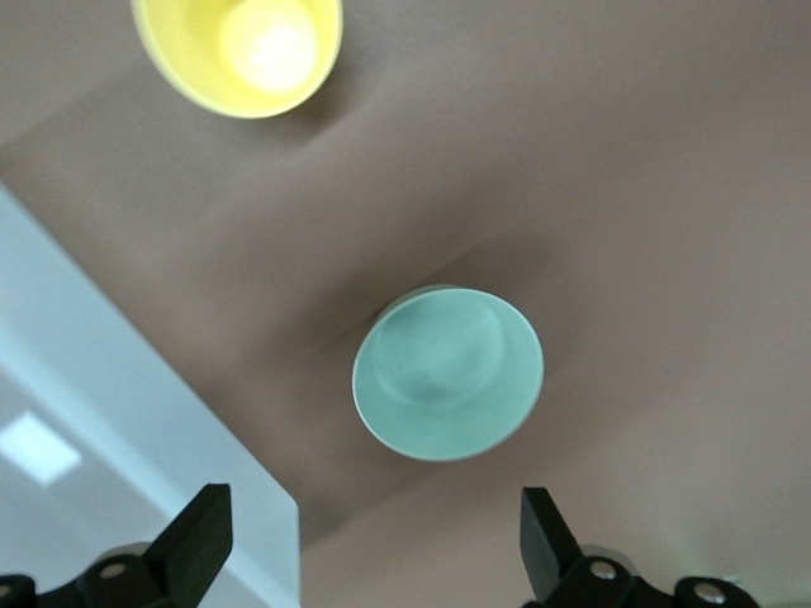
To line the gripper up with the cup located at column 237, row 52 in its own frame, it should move 7.8 centimetres left and 18.6 centimetres up.
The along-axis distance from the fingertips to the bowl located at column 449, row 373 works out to 17.2 centimetres.
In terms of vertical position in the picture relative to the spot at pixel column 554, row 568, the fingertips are further up.
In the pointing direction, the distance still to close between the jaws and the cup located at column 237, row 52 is 10.3 centimetres.
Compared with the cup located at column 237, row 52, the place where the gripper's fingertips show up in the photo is lower.
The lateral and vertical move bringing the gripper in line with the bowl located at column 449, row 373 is 3.7 centimetres right and 0.4 centimetres up.
